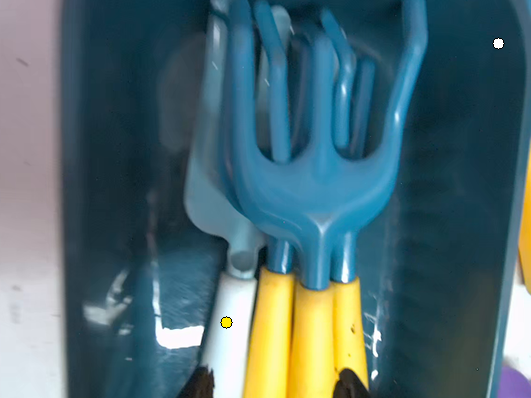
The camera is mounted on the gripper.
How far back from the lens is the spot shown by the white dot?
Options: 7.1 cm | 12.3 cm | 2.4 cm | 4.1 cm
12.3 cm
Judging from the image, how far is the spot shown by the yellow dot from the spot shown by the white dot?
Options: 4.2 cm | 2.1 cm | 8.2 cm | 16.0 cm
16.0 cm
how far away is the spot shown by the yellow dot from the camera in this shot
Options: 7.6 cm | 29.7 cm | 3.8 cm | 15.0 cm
15.0 cm
